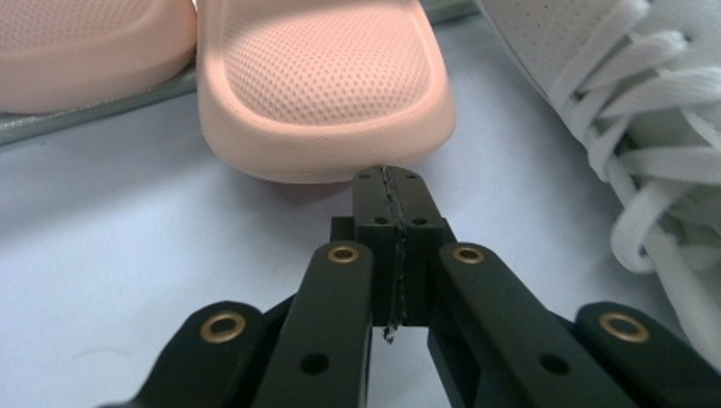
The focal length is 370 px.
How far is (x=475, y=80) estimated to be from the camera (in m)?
0.19

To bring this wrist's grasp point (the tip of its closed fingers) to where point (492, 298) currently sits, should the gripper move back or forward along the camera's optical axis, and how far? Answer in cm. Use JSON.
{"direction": "back", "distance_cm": 5.1}

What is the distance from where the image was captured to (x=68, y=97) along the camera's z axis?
127 mm

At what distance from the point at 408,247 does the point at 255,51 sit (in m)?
0.08

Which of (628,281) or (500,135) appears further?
(500,135)

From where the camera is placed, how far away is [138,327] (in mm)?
114

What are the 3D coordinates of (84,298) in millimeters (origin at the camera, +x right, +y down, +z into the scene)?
(-88, 30, 117)

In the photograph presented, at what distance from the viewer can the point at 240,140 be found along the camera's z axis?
3.94 inches

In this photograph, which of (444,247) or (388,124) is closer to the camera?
(444,247)

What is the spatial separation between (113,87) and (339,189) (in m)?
0.09

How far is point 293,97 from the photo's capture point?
10.5 cm

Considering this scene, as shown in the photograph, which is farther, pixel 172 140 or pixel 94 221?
pixel 172 140

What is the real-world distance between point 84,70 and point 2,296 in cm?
7.7

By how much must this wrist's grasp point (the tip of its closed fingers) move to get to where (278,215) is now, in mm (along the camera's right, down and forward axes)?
(-41, -3, 25)

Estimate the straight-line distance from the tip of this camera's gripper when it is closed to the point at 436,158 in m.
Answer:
0.06

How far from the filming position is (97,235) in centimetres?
12.8

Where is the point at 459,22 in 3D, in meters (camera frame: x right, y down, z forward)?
(0.058, -0.106, 0.215)

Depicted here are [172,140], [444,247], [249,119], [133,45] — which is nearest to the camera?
[444,247]

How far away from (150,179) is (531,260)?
0.487ft

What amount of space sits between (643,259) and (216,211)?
0.14 m

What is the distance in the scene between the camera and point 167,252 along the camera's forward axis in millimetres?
127

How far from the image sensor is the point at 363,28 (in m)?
0.13

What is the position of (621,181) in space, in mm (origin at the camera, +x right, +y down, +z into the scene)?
(85, -8, 119)

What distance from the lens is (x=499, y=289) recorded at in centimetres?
6.4

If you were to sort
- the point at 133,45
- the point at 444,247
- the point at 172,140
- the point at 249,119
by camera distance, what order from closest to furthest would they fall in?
the point at 444,247
the point at 249,119
the point at 133,45
the point at 172,140

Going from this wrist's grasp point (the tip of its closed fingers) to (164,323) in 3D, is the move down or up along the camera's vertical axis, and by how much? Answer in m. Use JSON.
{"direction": "down", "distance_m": 0.030}

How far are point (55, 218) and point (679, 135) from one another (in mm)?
195
